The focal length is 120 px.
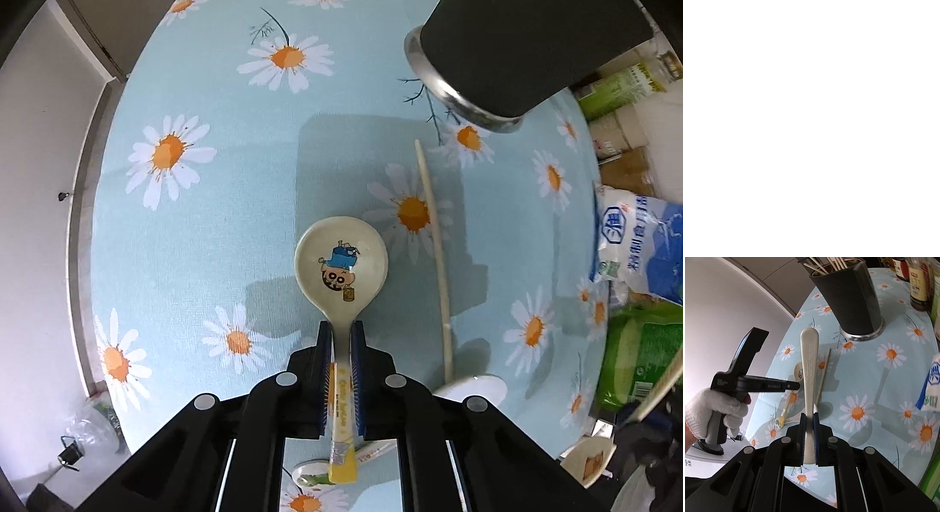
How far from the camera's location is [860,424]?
18.6 centimetres

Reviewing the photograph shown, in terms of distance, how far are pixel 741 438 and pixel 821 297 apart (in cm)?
149.4

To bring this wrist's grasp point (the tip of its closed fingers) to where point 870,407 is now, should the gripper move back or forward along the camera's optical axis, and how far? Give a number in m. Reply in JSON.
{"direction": "forward", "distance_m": 0.059}

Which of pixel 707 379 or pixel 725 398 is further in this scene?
pixel 707 379

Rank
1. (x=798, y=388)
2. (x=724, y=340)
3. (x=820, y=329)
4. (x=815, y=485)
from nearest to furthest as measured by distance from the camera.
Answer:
(x=815, y=485), (x=798, y=388), (x=820, y=329), (x=724, y=340)

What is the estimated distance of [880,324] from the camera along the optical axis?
0.214 m

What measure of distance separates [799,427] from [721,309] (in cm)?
151.5

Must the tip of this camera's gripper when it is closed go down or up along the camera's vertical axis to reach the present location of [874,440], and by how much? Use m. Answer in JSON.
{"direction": "down", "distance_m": 0.051}

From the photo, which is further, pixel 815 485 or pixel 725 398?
pixel 815 485

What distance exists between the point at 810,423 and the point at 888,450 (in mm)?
145

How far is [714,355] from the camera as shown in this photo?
943 millimetres

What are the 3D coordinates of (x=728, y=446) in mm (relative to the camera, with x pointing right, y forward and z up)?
(-940, 974, -695)

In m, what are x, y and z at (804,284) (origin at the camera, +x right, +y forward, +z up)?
(-0.073, 1.016, 1.132)

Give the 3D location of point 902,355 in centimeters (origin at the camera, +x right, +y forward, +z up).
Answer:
(17.4, 18.1, 5.8)

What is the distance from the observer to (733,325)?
1.041m

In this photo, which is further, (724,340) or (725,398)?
(724,340)

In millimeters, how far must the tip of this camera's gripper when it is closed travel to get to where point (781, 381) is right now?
96

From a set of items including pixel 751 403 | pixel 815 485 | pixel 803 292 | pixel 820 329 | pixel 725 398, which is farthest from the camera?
pixel 751 403

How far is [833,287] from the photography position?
14.3 centimetres

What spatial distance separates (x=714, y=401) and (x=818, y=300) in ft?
1.588

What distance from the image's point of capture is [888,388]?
18.0 cm

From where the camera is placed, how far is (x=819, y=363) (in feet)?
0.919

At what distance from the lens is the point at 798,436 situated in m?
0.083

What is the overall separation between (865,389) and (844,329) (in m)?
0.148

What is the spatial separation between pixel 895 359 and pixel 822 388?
0.530 feet

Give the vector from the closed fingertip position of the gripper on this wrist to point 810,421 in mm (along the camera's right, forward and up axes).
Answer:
(2, -16, 4)

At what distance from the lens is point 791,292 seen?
1.161 meters
